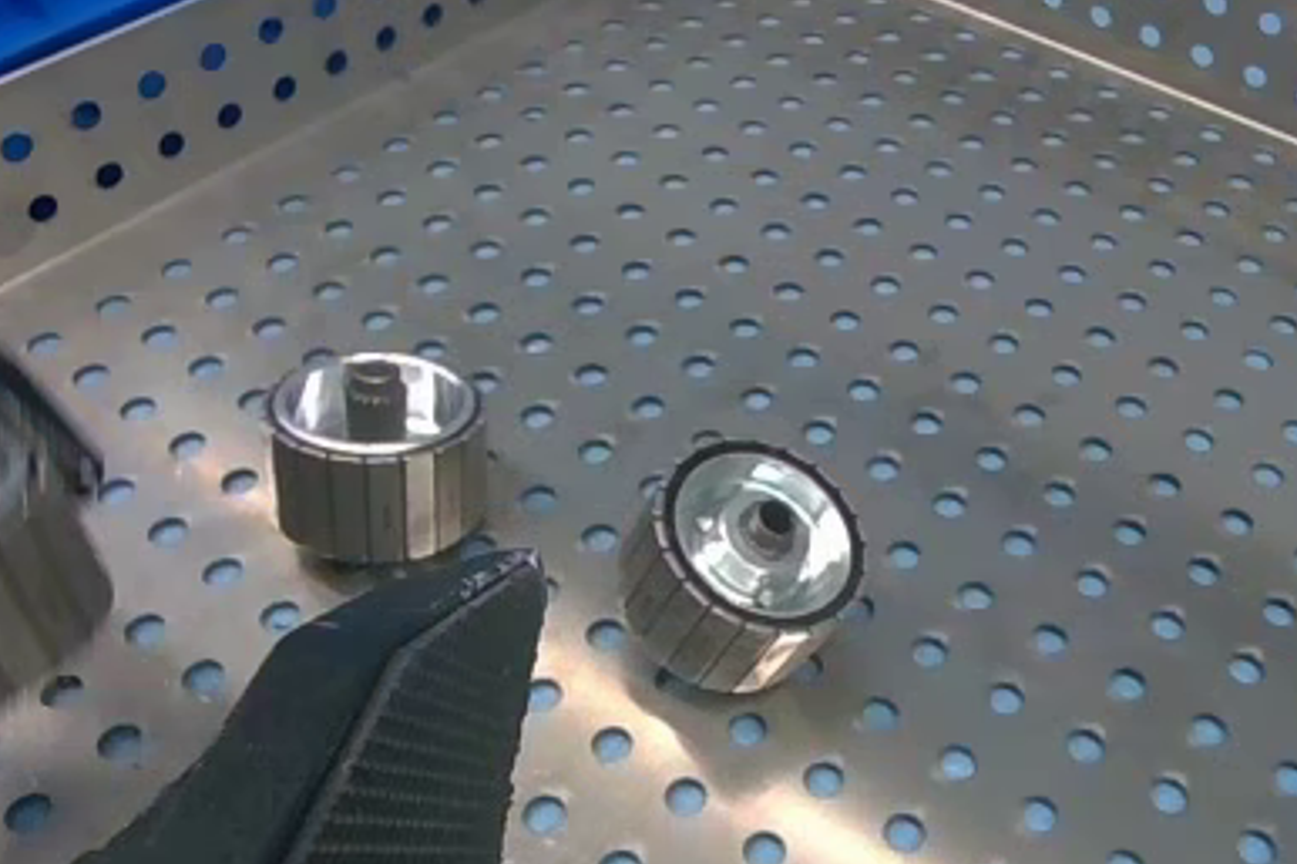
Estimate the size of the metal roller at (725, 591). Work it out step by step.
Physical span ≈ 4.5 cm
Endpoints: (674, 675), (804, 463)
Span in pixels = √((804 − 674)² + (675 − 463)²) = 249 px
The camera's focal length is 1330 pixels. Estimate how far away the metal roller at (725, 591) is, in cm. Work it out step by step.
Depth = focal length × physical span / span in pixels = 1330 × 4.5 / 249 = 24.0 cm
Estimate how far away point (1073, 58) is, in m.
0.41
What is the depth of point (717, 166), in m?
0.36
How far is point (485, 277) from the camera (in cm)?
31.5
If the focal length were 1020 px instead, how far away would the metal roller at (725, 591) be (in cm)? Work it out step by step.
Depth = focal length × physical span / span in pixels = 1020 × 4.5 / 249 = 18.4 cm
